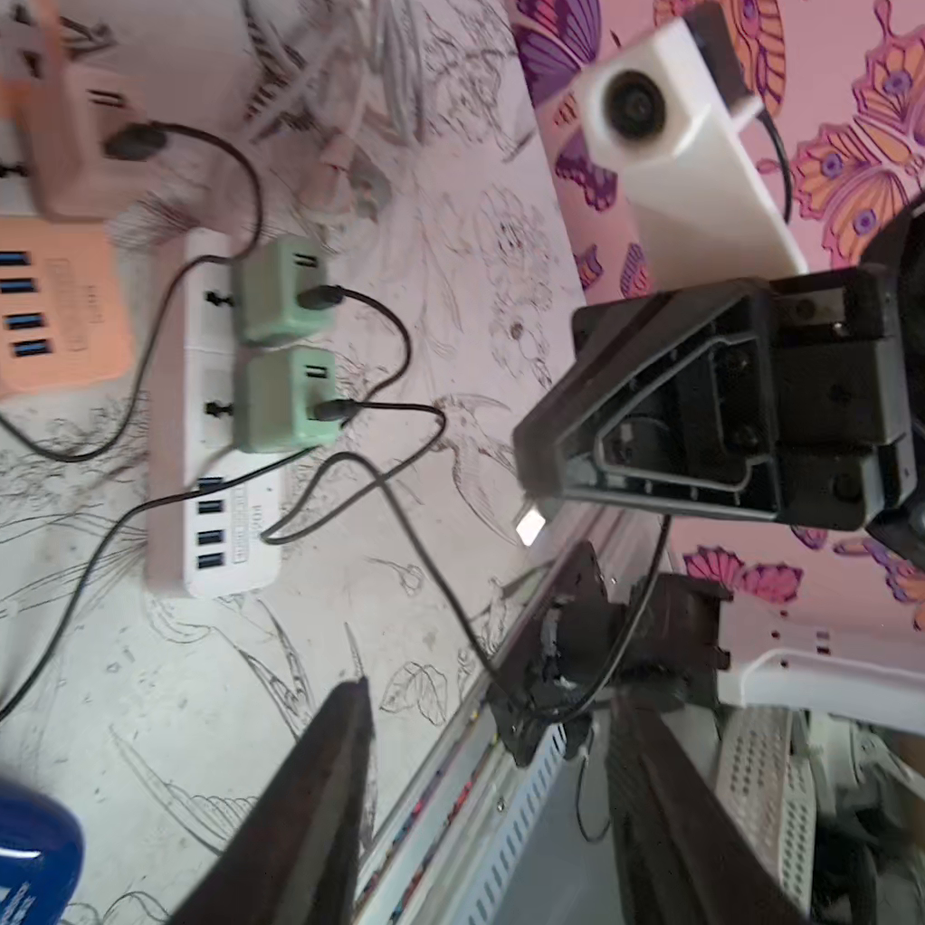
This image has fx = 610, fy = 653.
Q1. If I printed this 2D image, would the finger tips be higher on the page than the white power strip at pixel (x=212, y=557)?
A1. No

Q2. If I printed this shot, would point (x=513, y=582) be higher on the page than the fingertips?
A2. Yes

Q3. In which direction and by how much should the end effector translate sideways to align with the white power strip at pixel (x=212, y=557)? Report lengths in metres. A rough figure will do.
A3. Left: 0.12 m

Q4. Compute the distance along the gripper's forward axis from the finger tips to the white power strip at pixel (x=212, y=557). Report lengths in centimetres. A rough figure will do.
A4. Around 15 cm

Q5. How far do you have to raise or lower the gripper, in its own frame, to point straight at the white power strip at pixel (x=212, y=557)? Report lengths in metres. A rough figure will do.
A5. Down: 0.10 m

